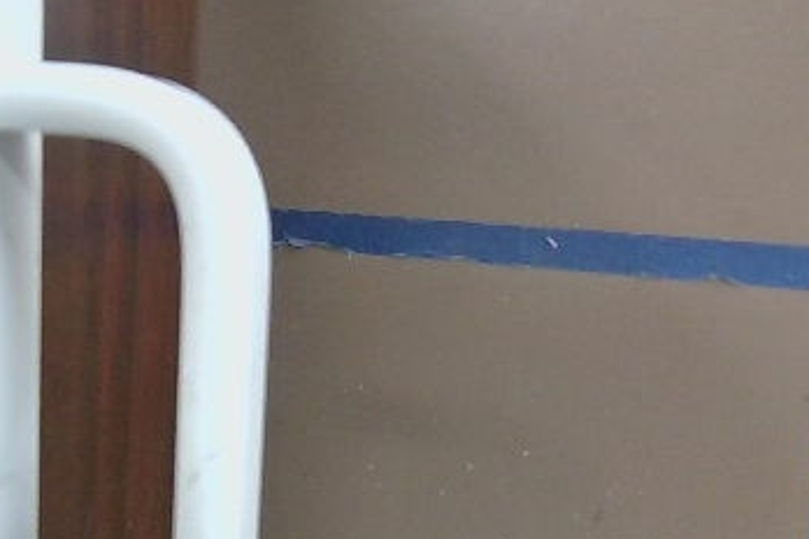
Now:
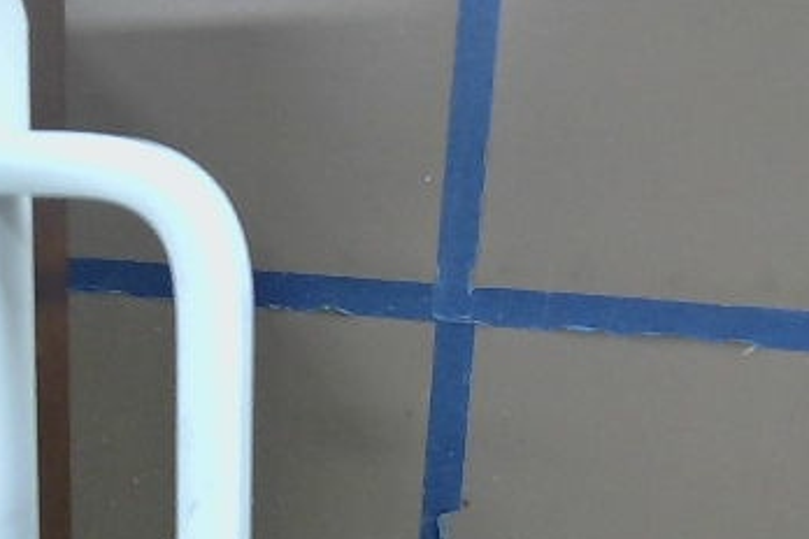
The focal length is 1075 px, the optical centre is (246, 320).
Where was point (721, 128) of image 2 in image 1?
out of view
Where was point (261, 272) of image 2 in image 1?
[630, 235]
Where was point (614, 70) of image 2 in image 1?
out of view
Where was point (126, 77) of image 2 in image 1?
[482, 17]
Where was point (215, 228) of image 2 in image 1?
moved
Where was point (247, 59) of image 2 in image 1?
out of view
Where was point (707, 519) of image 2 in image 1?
out of view
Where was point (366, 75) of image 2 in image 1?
[773, 11]
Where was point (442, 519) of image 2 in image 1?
out of view
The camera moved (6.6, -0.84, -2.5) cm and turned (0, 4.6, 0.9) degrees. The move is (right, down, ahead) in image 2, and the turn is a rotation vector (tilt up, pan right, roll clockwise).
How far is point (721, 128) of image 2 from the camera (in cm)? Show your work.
Match in image 1: out of view, so can't triangulate
Estimated depth ≈ 25.6 cm
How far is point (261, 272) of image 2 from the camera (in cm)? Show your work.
Match in image 1: (630, 235)
Lens distortion: small
With the camera's turn undone = (630, 235) rotated by (0, -4.6, -0.9) degrees = (534, 232)
Parallax in x = 534 - 261 = 273 px
Pixels from centre = 534 - 246 = 288 px
Depth = (focal length * move right - pixels from centre * move ahead) / parallax = (1075 * 6.6 - 288 * (-2.5)) / 273 = (7095 - (-720)) / 273 = 7815 / 273 = 28.6 cm
